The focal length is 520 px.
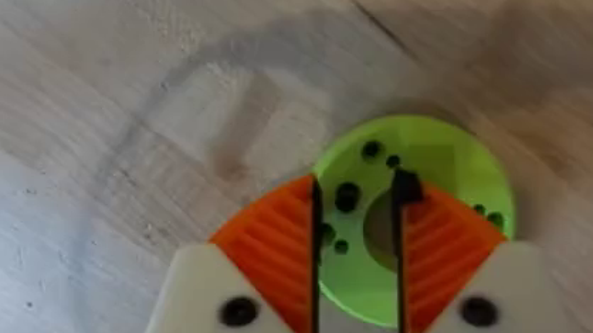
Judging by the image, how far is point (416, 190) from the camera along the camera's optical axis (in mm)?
183

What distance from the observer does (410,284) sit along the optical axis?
0.499ft

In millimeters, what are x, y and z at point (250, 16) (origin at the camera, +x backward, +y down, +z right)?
(-220, -62, -19)

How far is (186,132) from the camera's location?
228 millimetres

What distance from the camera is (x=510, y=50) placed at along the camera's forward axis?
21.7cm

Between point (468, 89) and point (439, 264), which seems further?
point (468, 89)

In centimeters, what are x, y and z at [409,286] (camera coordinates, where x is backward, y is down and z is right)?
(-15.2, 3.6, 3.4)

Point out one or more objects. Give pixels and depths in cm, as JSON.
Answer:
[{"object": "lime-green disc", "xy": [456, 150], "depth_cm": 21.1}]

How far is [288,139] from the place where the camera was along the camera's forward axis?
22.6 centimetres

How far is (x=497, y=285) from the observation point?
14.4cm

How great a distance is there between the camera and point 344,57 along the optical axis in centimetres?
22.0

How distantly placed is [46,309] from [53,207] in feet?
0.155

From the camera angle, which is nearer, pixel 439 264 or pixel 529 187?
pixel 439 264

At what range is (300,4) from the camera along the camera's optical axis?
219 mm

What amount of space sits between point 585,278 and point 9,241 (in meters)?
0.259

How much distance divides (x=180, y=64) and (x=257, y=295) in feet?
0.382

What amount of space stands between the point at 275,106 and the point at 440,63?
0.073 meters
